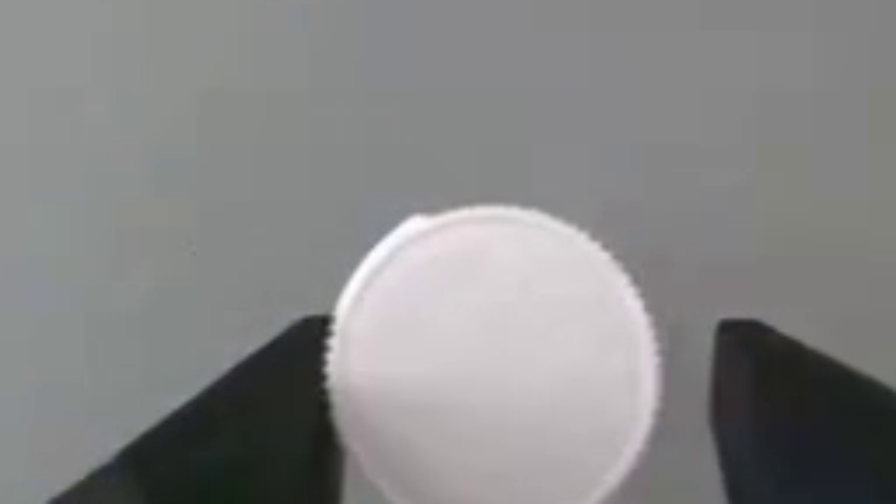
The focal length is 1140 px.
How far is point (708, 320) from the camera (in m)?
0.147
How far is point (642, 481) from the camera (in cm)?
14.6
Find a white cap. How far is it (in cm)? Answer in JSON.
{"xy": [495, 372], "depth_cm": 8.5}
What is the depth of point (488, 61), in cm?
15.6
